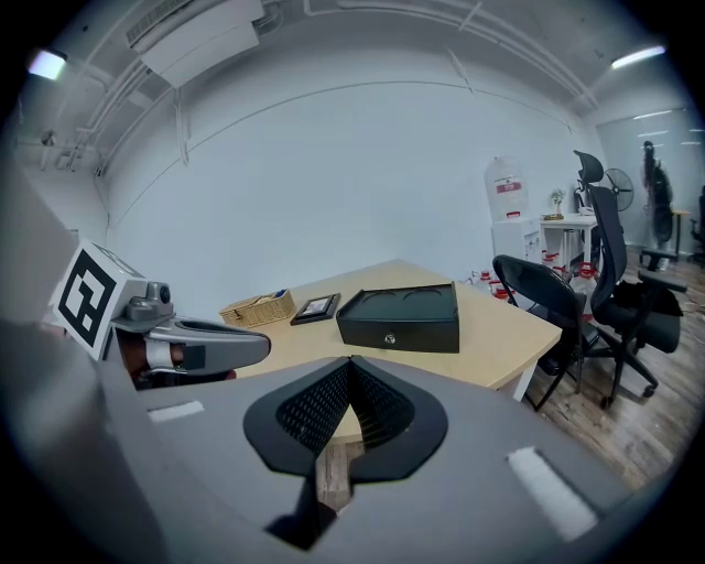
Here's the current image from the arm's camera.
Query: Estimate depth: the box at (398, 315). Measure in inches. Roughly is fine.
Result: 12 inches.
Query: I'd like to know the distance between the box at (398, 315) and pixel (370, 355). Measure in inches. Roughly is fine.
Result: 4 inches.
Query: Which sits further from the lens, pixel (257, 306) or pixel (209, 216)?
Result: Pixel (209, 216).
